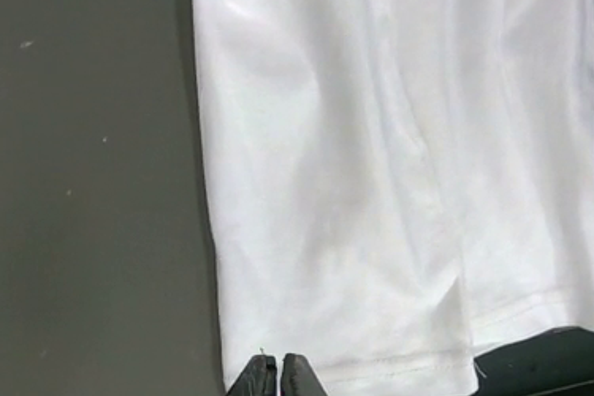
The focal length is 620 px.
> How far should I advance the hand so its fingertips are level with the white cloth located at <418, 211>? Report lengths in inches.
The forward distance from the fingertips along the gripper's axis to the white cloth located at <418, 211> is 4.2in.
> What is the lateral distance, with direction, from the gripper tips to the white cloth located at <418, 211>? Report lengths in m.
Lining my fingers up with the white cloth located at <418, 211> takes a sideways move of 0.057m to the right.
